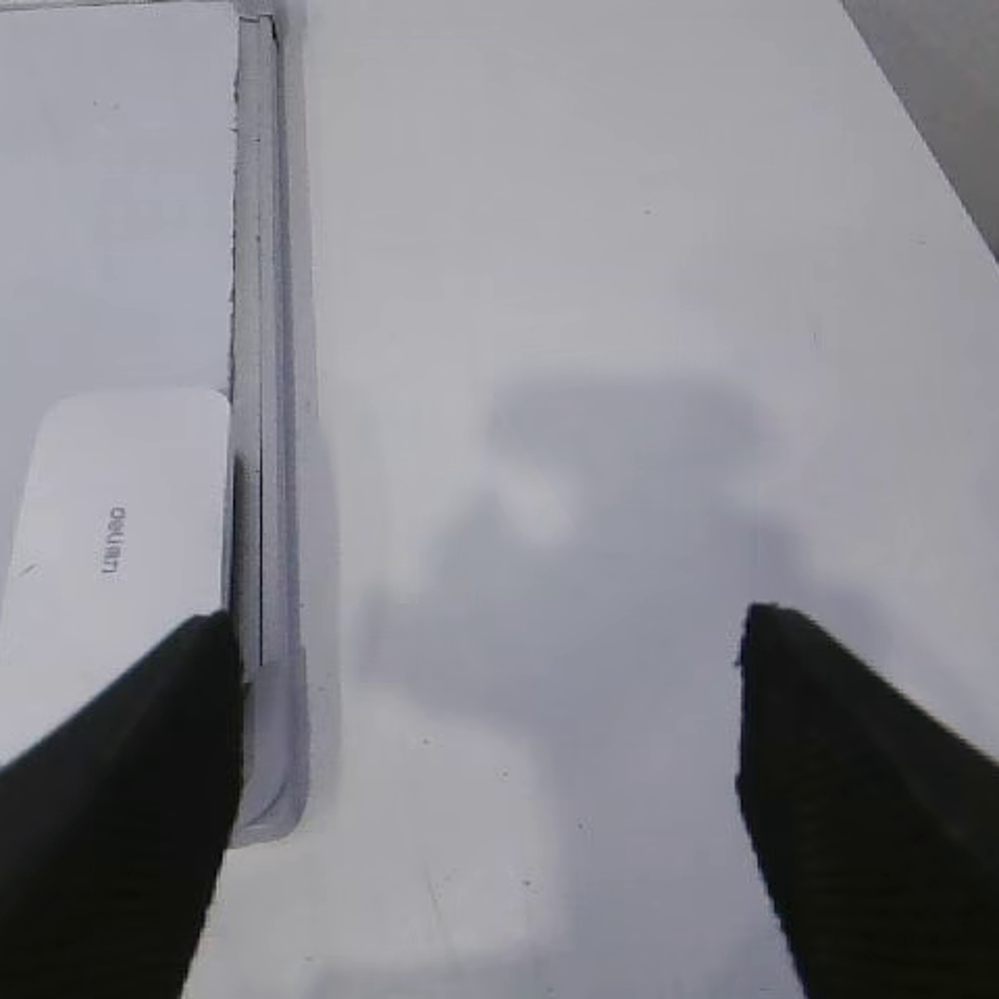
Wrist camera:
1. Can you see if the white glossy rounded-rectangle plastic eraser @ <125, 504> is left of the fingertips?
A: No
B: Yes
B: Yes
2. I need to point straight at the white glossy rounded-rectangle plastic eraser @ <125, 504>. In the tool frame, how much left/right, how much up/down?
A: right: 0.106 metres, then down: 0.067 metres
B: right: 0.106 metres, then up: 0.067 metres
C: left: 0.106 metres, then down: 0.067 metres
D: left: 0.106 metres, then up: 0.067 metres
C: left: 0.106 metres, then down: 0.067 metres
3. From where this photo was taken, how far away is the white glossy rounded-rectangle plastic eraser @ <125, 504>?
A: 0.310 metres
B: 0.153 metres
A: 0.310 metres
